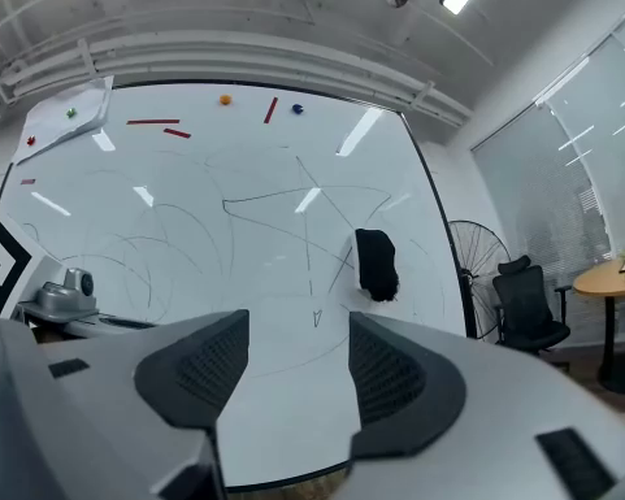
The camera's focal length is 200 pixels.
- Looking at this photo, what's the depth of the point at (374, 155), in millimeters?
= 466
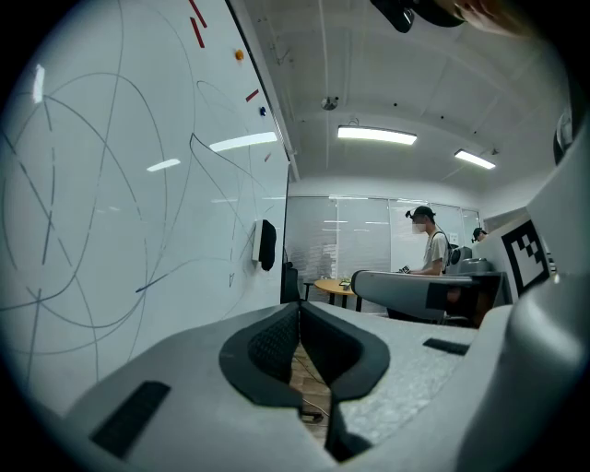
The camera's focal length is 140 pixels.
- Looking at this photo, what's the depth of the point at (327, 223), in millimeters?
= 2672
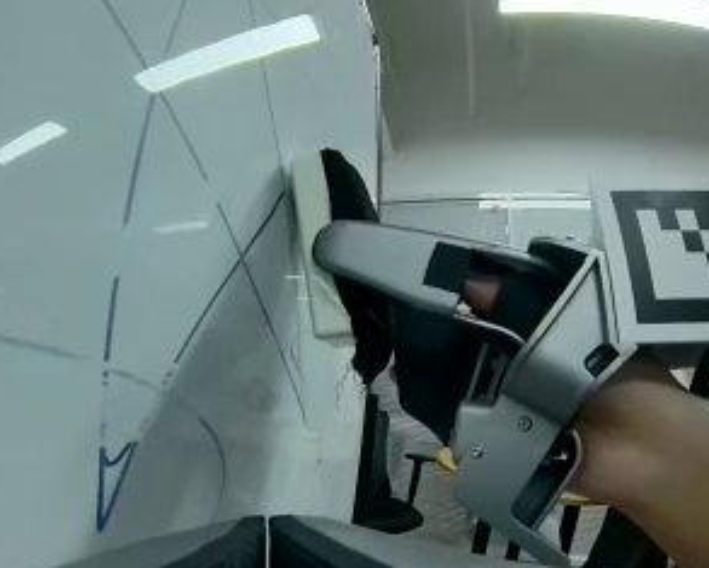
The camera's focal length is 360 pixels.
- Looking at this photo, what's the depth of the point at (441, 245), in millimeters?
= 154
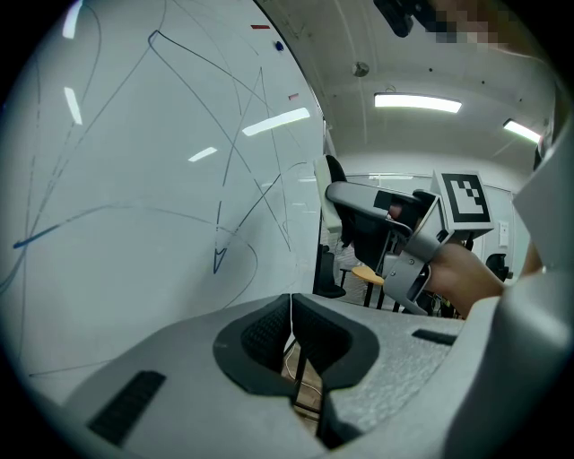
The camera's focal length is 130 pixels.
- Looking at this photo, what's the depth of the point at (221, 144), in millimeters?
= 127
